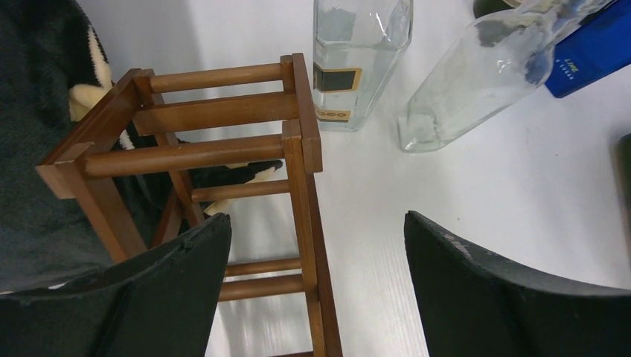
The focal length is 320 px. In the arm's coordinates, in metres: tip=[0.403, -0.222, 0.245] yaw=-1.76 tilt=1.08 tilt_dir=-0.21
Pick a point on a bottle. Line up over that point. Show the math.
Bottle: pixel (362, 27)
Where the gripper would land: (315, 223)
Offset right in the image ≈ 0.031 m
Offset up in the image ≈ 0.124 m
Image right, in the arm's axes = (cos(yaw), sin(yaw)) = (cos(-1.76), sin(-1.76)) = (-0.188, -0.982)
Image up, in the arm's axes = (-sin(yaw), cos(yaw)) = (0.982, -0.188)
Move = offset right · image right + offset up · image up = 0.031 · (-0.188, -0.982) + 0.124 · (0.982, -0.188) = (0.116, -0.054) m
New position = tip + move = (0.403, -0.222) + (0.116, -0.054) = (0.519, -0.276) m
Distance to move = √(0.116² + (-0.054)²) = 0.128 m
Lined up before moving (within 0.02 m)? 0.128 ≥ 0.02, so no
